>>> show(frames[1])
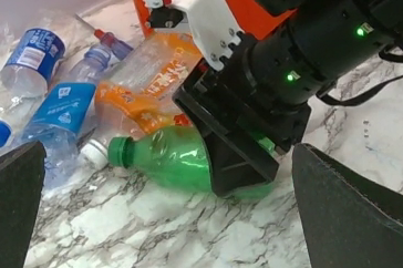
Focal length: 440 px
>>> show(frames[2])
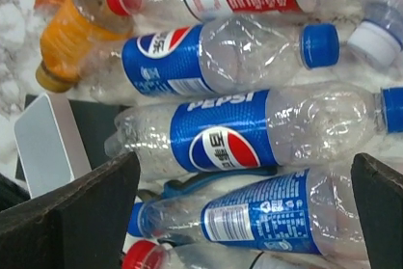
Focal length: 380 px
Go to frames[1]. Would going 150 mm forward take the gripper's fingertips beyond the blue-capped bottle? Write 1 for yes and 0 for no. 0
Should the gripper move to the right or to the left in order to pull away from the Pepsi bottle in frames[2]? left
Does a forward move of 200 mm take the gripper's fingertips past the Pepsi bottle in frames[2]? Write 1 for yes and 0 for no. 1
